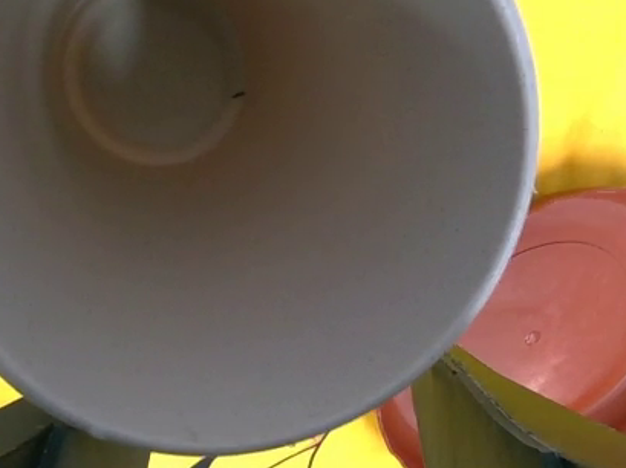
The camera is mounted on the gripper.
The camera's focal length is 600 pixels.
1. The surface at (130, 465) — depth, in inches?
~4.6 in.
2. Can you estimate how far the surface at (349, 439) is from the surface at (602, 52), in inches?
~8.0 in.
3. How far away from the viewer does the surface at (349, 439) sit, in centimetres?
~29.5 cm.
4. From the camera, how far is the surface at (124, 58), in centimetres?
~18.8 cm.
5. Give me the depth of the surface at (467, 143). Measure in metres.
~0.100 m.
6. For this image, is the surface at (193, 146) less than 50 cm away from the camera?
Yep.
